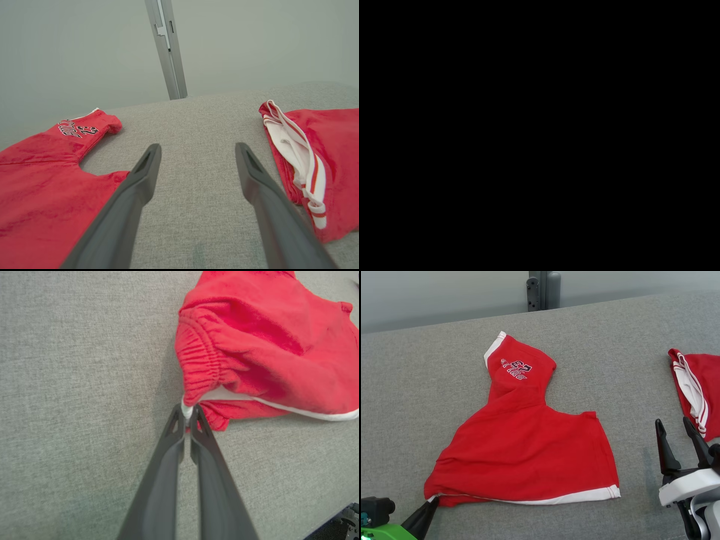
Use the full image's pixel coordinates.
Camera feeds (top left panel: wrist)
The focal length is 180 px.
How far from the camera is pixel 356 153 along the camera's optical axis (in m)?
0.170

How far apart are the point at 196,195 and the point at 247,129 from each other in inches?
5.27

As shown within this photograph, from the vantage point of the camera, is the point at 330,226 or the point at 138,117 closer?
the point at 330,226

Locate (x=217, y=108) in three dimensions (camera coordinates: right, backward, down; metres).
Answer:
(0.073, -0.348, -0.049)

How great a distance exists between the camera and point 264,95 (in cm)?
36.5

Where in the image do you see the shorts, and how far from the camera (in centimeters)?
(26, 175), 23.6 centimeters

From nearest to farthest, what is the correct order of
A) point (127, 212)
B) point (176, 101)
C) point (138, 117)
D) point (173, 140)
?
point (127, 212) < point (173, 140) < point (138, 117) < point (176, 101)

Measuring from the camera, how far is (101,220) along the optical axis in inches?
2.50

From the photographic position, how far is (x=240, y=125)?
0.285m

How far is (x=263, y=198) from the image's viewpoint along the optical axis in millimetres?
72

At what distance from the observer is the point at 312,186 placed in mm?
150

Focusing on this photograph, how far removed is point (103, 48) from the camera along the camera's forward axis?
648 mm

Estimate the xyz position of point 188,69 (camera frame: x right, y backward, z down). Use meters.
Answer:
(0.034, -0.675, -0.237)

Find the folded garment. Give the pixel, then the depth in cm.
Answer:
[344, 165], 16.3 cm

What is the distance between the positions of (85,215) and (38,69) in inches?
29.38

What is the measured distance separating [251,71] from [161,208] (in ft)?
2.038

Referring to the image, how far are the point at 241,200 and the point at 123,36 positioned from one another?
0.638 metres

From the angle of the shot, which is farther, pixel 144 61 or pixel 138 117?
pixel 144 61

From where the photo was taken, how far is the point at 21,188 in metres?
0.221
